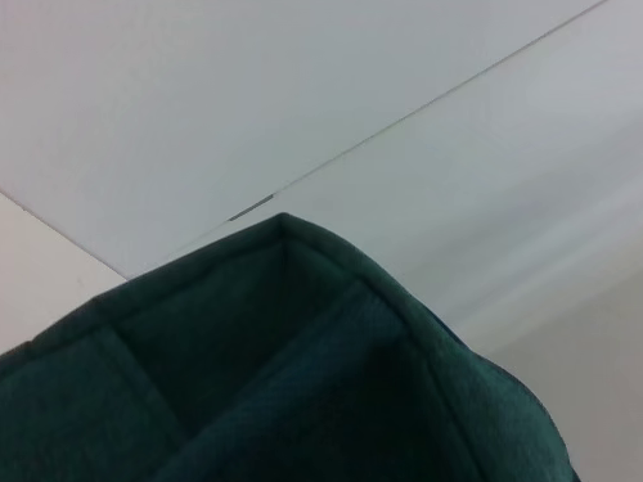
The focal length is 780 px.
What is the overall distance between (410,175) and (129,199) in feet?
0.935

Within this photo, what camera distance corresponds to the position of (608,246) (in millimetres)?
1339

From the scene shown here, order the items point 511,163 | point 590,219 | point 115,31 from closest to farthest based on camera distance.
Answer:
point 115,31 < point 511,163 < point 590,219

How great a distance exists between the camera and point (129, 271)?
685 mm

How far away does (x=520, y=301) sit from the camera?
1.379 meters

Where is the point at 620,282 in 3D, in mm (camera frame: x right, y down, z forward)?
(621, 86, 1626)

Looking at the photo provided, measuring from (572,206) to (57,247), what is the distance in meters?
0.728

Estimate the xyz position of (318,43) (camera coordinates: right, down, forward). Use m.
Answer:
(-0.002, -0.132, 0.528)

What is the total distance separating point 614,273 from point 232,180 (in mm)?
1135

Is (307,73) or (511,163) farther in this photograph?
(511,163)

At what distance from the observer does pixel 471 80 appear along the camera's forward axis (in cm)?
65.9

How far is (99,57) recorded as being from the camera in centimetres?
45.6

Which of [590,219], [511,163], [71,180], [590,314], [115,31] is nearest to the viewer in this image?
[115,31]

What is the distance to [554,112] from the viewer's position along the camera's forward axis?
792 millimetres

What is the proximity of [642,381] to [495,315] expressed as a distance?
1.377ft

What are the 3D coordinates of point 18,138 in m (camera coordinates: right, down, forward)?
(-0.184, -0.062, 0.486)

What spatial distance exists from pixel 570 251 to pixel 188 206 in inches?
31.68

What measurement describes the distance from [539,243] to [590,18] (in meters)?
0.515

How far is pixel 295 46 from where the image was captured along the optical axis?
52.0 cm

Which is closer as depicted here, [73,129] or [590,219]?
[73,129]

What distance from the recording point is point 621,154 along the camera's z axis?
39.00 inches

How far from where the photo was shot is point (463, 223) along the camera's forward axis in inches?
36.53

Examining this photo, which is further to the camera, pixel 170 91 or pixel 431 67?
pixel 431 67
